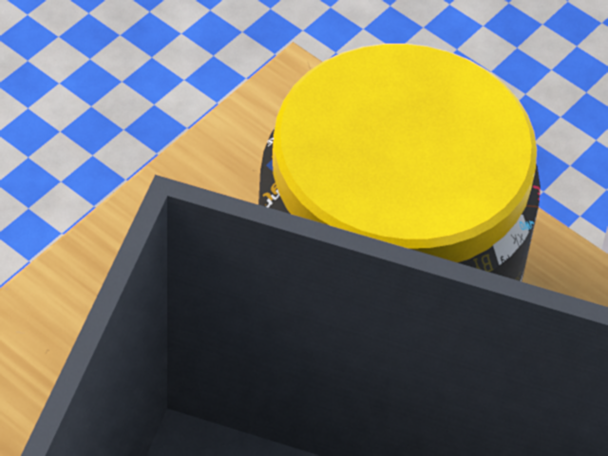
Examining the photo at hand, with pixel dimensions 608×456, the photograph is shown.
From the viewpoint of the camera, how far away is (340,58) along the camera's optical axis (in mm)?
693

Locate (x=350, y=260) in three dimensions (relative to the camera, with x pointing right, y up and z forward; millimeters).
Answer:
(13, -10, 634)

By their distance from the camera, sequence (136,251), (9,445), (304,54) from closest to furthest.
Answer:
1. (136,251)
2. (9,445)
3. (304,54)

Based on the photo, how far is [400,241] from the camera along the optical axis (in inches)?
25.65

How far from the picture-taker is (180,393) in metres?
0.722

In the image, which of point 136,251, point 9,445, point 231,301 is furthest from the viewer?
point 9,445

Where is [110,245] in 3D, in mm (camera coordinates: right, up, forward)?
(-69, -6, 775)

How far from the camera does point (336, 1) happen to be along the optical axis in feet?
6.802

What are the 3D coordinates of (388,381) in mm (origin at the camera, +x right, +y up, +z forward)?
(26, -48, 676)

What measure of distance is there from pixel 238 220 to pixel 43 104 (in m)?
1.364

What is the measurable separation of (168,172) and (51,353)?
0.089 m

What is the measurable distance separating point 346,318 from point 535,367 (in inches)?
2.31

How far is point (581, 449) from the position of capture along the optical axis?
2.202 feet

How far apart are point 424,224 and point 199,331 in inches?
3.31

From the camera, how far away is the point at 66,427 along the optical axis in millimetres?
598

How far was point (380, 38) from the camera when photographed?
6.718 feet

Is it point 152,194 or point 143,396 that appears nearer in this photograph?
point 152,194

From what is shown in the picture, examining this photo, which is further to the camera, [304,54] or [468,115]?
[304,54]

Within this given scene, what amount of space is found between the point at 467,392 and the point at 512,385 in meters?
0.017

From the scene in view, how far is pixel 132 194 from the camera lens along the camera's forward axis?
0.789 meters

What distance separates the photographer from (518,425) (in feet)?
2.205

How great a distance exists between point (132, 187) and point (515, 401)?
19.3 cm

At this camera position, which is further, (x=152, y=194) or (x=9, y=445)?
(x=9, y=445)
